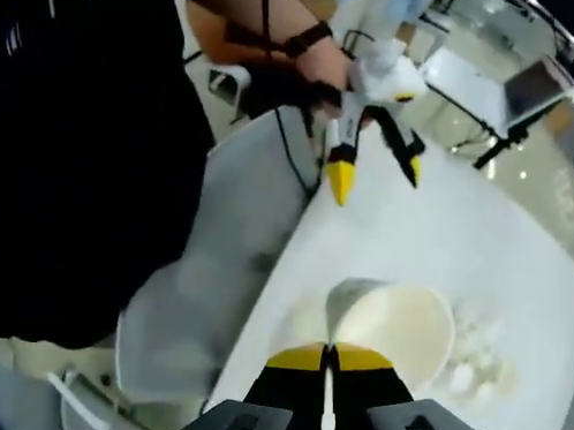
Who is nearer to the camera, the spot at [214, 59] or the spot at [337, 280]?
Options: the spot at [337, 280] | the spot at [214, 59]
the spot at [337, 280]

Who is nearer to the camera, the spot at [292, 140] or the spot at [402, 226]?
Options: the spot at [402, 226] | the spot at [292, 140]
the spot at [292, 140]

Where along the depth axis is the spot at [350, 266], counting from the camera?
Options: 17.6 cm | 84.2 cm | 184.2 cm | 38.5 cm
38.5 cm

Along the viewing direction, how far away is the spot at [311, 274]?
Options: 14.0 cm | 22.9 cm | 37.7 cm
37.7 cm

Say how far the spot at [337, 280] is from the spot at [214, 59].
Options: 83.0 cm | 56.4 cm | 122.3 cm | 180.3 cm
83.0 cm

